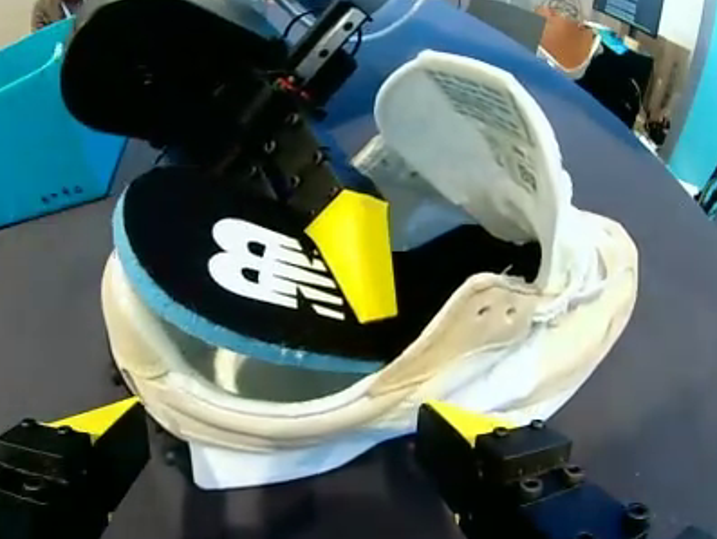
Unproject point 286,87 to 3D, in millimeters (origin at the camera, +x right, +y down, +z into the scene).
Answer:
(-26, -70, 134)

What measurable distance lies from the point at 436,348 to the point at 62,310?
0.851ft

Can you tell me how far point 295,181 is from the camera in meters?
0.13

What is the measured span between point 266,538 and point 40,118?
1.103 ft

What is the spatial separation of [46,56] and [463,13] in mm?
846

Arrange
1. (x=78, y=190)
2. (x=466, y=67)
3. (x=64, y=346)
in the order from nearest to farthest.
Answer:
(x=466, y=67) < (x=64, y=346) < (x=78, y=190)

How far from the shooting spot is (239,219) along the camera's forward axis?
0.10 metres

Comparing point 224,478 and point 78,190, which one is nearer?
point 224,478

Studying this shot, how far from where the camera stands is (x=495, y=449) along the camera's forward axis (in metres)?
0.07

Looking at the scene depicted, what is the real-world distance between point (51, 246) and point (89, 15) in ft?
0.83

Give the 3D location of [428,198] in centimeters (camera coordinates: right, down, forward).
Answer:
(3.0, -2.9, 15.6)

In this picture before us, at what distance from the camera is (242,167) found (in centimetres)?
14.7

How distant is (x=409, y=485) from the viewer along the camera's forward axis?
0.17 meters

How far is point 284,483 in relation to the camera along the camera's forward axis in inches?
6.47

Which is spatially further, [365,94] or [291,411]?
[365,94]

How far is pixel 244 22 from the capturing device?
12.9 cm

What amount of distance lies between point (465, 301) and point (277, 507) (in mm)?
137

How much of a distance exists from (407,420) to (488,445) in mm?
51

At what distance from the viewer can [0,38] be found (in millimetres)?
1169

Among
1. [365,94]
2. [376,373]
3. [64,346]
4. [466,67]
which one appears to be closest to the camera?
[466,67]

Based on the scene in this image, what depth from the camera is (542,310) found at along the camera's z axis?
11.6 centimetres

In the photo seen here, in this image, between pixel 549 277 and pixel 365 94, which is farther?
pixel 365 94

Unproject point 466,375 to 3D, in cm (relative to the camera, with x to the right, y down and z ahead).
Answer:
(3.7, 3.4, 12.0)
